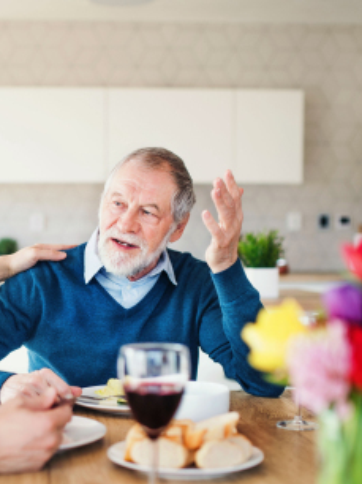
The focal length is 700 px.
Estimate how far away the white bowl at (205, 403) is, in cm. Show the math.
Opposite edges: (178, 408), (229, 408)
True size ≈ 8.4 cm
Apparent size = 229 - 178 = 51 px
Depth = focal length · true size / apparent size = 700 · 8.4 / 51 = 115.3 cm
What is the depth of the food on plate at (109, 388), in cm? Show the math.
Opposite edges: (94, 391), (123, 389)
True size ≈ 5.8 cm
Apparent size = √((123 - 94)² + (391 - 389)²) = 29 px
Depth = focal length · true size / apparent size = 700 · 5.8 / 29 = 140.0 cm
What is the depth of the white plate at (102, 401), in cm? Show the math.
Opposite edges: (76, 399), (130, 410)
True size ≈ 10.3 cm
Apparent size = √((130 - 76)² + (410 - 399)²) = 55 px
Depth = focal length · true size / apparent size = 700 · 10.3 / 55 = 131.1 cm
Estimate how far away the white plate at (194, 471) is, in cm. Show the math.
Opposite edges: (107, 455), (261, 462)
True size ≈ 20.7 cm
Apparent size = √((261 - 107)² + (462 - 455)²) = 154 px
Depth = focal length · true size / apparent size = 700 · 20.7 / 154 = 94.1 cm
